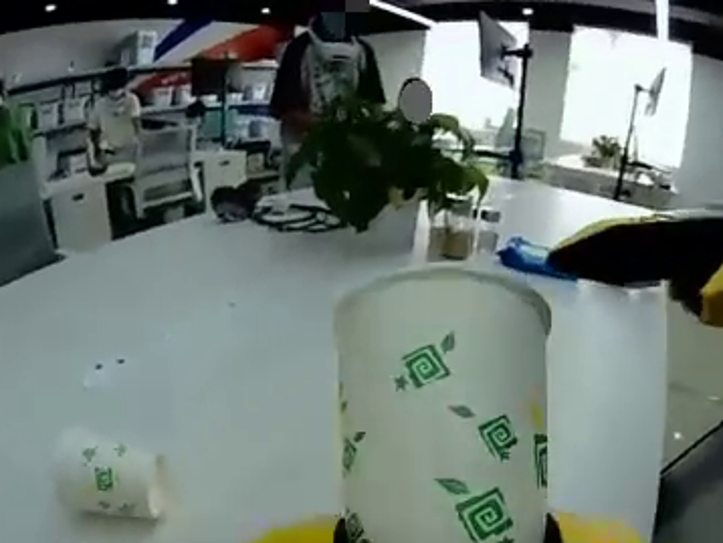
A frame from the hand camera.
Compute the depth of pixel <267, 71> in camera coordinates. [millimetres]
5640 mm
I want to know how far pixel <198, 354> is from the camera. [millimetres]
512 mm
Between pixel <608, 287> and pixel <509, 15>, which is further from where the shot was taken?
Pixel <509, 15>
